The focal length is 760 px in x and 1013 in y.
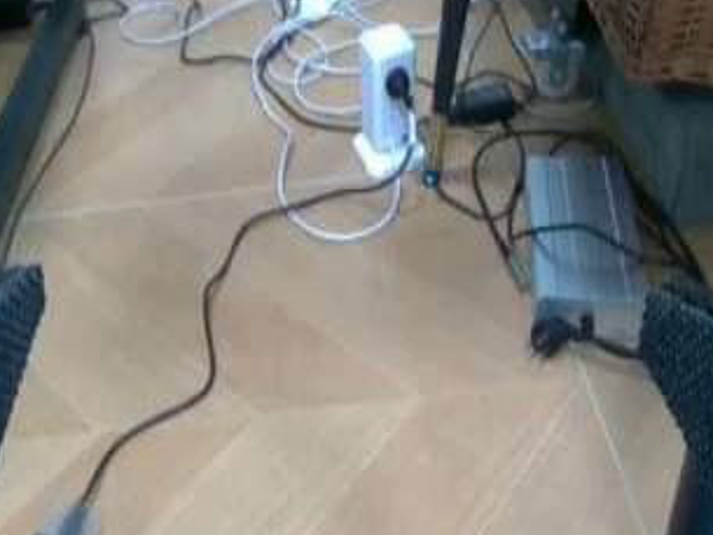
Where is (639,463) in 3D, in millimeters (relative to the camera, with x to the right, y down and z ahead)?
(313, 164, 869)

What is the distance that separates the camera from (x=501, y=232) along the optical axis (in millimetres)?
1146

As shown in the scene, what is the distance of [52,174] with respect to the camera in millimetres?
1303

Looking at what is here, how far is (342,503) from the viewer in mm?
842

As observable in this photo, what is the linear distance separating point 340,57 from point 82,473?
0.872 metres

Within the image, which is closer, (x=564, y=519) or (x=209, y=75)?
(x=564, y=519)

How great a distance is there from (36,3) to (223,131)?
702mm

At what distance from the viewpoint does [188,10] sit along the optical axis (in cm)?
170.1

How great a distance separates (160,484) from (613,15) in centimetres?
82.1

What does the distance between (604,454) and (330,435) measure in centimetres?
30.9

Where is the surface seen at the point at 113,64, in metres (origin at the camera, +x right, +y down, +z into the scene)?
(-0.511, -0.322, 1.565)

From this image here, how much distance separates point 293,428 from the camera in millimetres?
910

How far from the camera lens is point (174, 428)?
91.4 centimetres

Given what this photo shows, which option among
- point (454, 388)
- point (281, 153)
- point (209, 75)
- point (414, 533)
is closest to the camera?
point (414, 533)

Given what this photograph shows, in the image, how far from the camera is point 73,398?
37.55 inches

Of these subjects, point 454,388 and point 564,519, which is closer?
point 564,519

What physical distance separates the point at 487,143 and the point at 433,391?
430mm

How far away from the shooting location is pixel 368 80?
1.209 m

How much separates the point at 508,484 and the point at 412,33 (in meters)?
0.901

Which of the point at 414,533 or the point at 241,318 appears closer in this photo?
the point at 414,533

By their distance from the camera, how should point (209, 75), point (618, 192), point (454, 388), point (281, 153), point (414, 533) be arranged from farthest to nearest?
point (209, 75) → point (281, 153) → point (618, 192) → point (454, 388) → point (414, 533)

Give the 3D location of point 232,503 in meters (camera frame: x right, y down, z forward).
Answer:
(-0.139, 0.200, 0.845)

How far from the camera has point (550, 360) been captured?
97.3 cm
